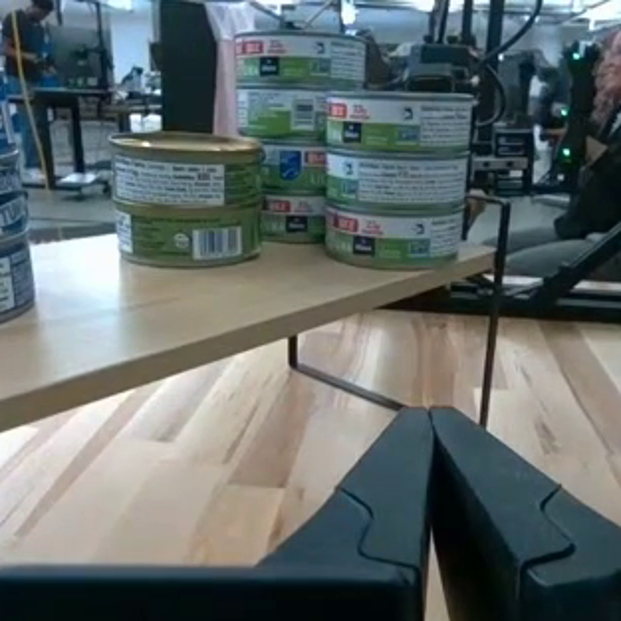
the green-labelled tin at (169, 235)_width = 30 mm
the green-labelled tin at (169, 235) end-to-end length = 78 mm
